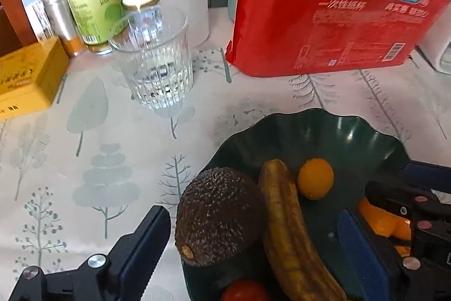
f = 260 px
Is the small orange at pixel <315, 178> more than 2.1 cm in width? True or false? true
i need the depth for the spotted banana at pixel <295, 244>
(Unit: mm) 166 mm.
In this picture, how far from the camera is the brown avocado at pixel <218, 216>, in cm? Close to 15.0 cm.
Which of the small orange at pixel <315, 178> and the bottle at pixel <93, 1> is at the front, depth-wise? The small orange is nearer.
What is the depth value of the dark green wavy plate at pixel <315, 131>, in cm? About 24.4 cm.
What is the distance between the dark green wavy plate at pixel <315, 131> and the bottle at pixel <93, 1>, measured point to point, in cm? About 30.8 cm.
